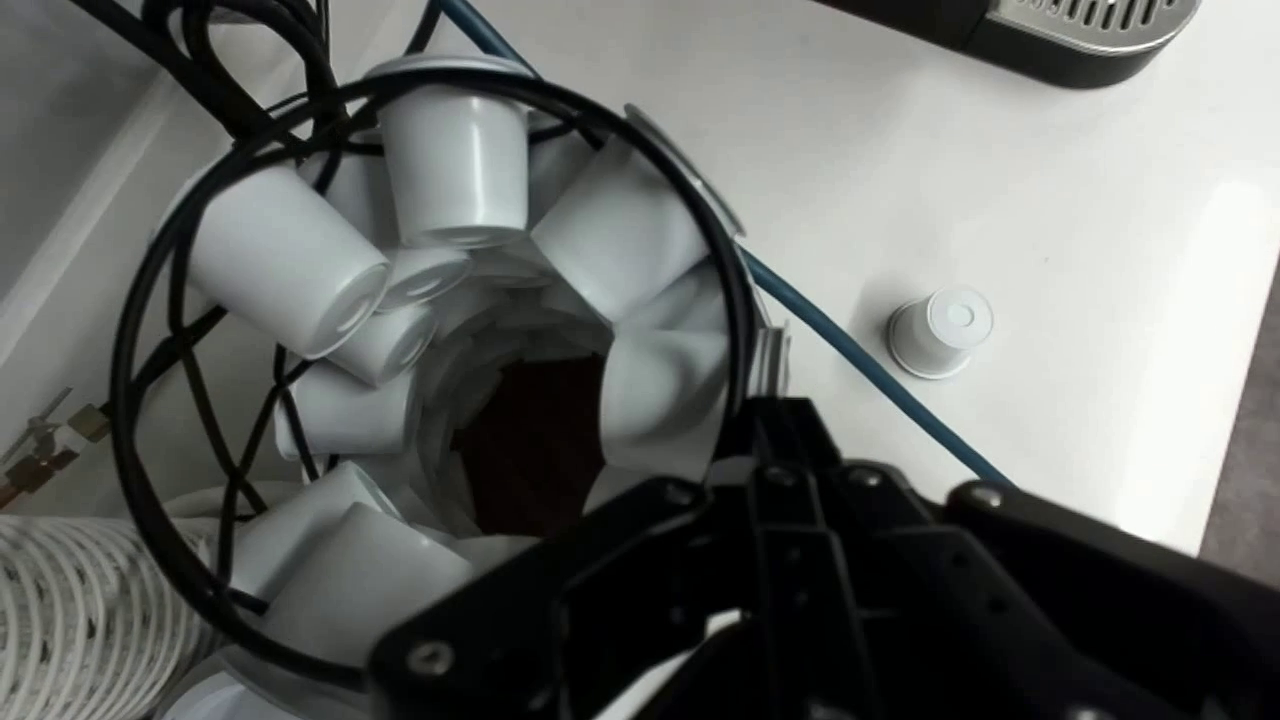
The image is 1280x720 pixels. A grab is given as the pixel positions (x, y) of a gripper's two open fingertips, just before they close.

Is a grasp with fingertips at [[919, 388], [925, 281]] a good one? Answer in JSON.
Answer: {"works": true}

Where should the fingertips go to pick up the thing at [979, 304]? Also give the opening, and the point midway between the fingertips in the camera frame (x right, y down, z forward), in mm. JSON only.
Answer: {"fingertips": [[894, 295], [973, 381]], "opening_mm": 66, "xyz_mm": [167, -15, 425]}

